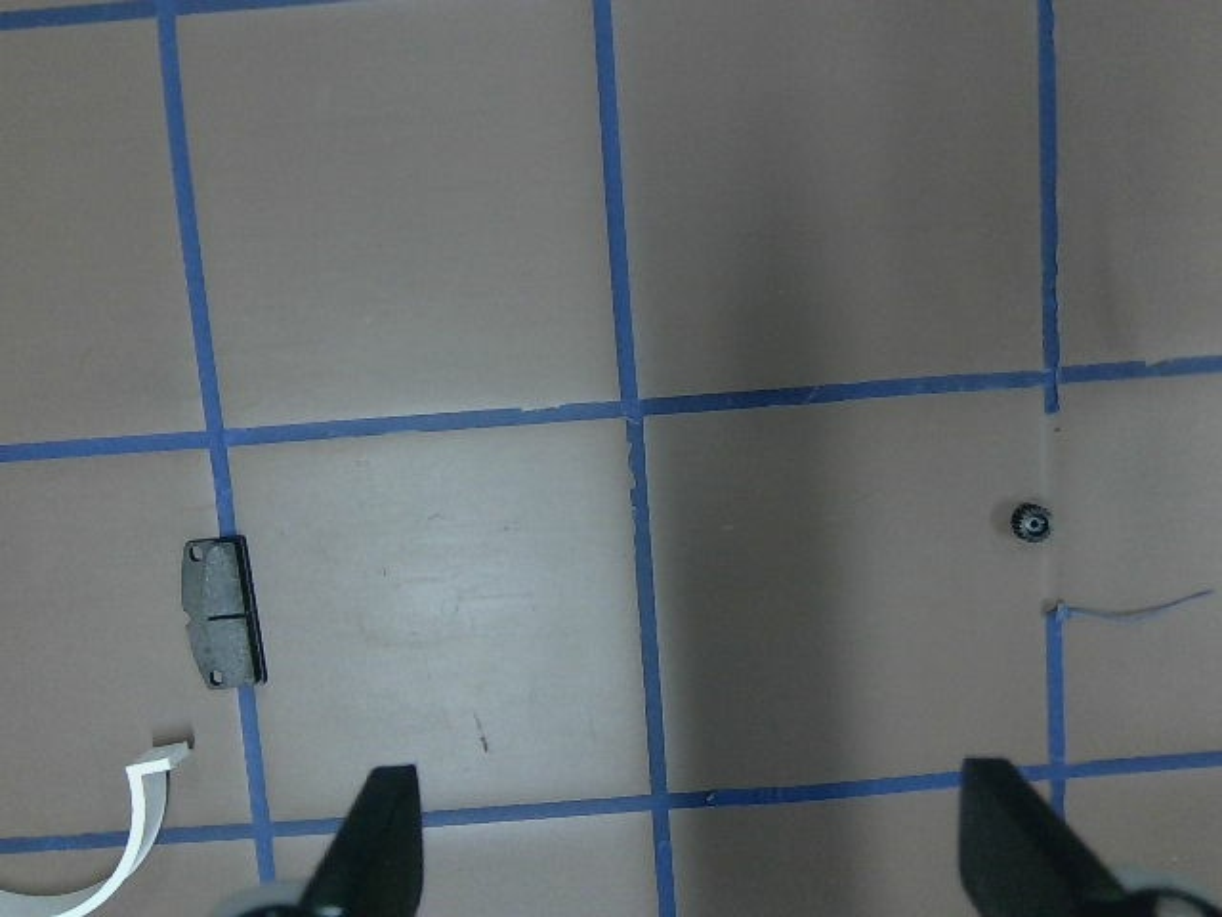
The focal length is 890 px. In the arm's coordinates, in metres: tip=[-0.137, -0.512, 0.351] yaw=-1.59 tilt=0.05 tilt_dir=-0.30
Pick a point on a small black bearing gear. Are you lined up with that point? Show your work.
Small black bearing gear: pixel (1033, 520)
Where the gripper would land: (633, 523)
Offset right in the image ≈ 0.231 m
Offset up in the image ≈ -0.002 m
Image right, in the arm's axes = (cos(yaw), sin(yaw)) = (cos(-1.59), sin(-1.59)) = (-0.019, -1.000)
Image up, in the arm's axes = (-sin(yaw), cos(yaw)) = (1.000, -0.019)
Move = offset right × image right + offset up × image up = 0.231 × (-0.019, -1.000) + (-0.002) × (1.000, -0.019) = (-0.006, -0.231) m
Target = tip + move = (-0.137, -0.512) + (-0.006, -0.231) = (-0.143, -0.743) m
Distance to move = √((-0.006)² + (-0.231)²) = 0.231 m
Lined up (within 0.02 m)? 0.231 ≥ 0.02, so no
